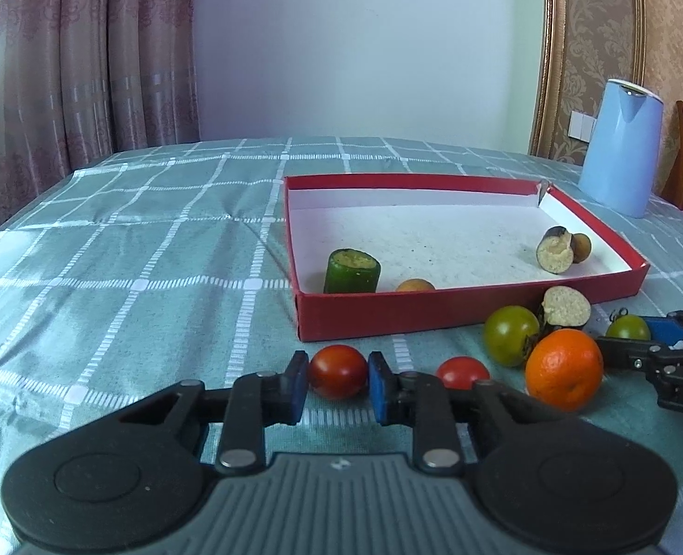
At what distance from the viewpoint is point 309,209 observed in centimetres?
33.2

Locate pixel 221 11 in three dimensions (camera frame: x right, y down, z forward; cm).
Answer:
(-43.1, -95.9, 92.1)

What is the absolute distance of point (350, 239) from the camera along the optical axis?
0.286 m

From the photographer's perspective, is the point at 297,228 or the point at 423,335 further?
the point at 297,228

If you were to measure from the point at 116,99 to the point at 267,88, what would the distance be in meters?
0.537

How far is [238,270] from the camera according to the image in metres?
0.246

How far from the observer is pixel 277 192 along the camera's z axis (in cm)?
37.7

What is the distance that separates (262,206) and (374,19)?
3.178 ft

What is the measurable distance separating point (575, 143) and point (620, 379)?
1050 millimetres

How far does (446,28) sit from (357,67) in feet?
1.092

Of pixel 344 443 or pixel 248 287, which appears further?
pixel 248 287

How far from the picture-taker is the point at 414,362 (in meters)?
0.182

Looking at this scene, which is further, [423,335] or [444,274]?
[444,274]

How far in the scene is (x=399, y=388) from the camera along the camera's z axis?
4.09 inches

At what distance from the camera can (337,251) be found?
8.36 inches

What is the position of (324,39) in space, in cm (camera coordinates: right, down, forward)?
(-5.6, -79.8, 96.1)

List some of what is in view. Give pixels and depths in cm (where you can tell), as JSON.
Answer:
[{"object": "small brown fruit", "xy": [414, 285]}, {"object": "blue kettle", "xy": [621, 148], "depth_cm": 40.9}, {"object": "bigger green tomato", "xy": [511, 335], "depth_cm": 16.6}, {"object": "red tomato", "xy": [338, 370], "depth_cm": 14.0}, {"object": "red box", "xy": [396, 313], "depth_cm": 18.5}, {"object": "checked tablecloth", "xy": [141, 259], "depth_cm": 25.0}]

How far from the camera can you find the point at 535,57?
2.639 ft
